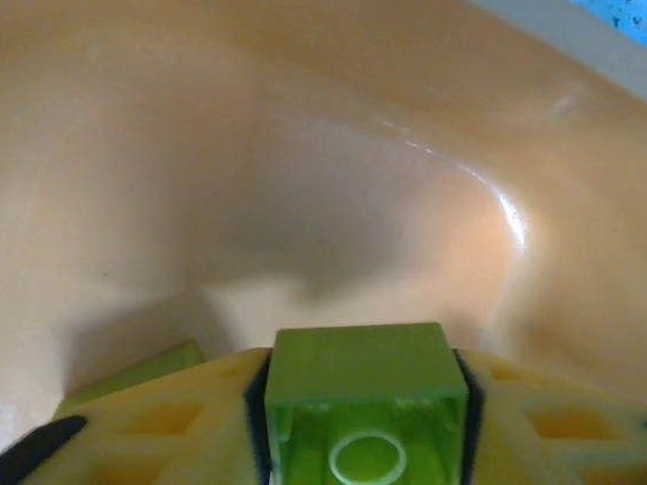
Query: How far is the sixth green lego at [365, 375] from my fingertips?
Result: Roughly 0.7 inches.
